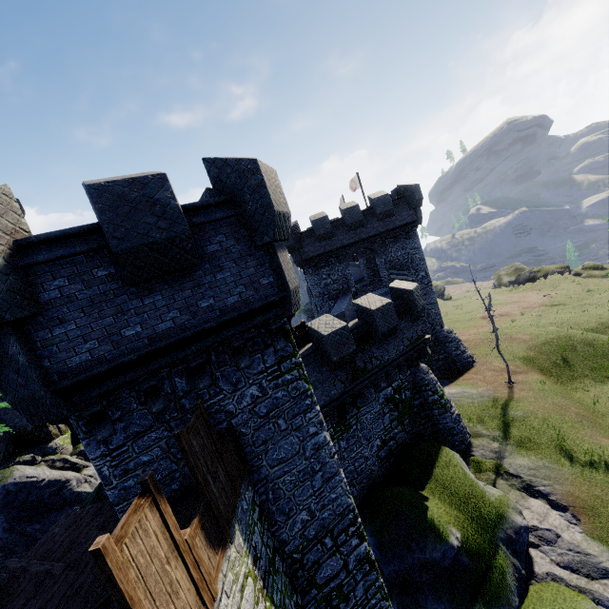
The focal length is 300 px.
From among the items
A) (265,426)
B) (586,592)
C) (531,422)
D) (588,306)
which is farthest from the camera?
(588,306)

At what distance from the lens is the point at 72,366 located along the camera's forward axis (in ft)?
17.6

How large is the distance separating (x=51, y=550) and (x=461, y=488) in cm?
1494

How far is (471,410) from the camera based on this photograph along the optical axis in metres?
19.7

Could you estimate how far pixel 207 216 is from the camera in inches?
258

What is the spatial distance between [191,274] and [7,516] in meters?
24.0

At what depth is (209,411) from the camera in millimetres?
6930

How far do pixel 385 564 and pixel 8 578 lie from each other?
1298 cm

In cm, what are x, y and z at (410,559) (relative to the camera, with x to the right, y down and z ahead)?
(432, 1041, 1241)

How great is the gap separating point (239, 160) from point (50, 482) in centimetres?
2450

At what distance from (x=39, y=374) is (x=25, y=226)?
257 centimetres

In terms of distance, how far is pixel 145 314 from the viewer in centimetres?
595

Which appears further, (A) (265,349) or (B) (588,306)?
(B) (588,306)

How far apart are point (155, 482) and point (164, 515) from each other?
0.42 meters

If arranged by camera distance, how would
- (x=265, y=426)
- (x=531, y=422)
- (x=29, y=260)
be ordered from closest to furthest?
(x=29, y=260)
(x=265, y=426)
(x=531, y=422)

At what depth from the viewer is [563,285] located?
46.3 metres

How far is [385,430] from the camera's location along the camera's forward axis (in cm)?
1638

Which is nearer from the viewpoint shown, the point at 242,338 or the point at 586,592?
the point at 242,338

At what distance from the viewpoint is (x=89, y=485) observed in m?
21.1

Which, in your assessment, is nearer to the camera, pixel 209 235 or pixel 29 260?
pixel 29 260

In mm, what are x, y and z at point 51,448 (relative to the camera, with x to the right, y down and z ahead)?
(-19070, 10882, 22984)

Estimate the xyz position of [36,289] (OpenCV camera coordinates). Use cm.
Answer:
(-454, -25, 516)

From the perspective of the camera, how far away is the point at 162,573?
3678mm
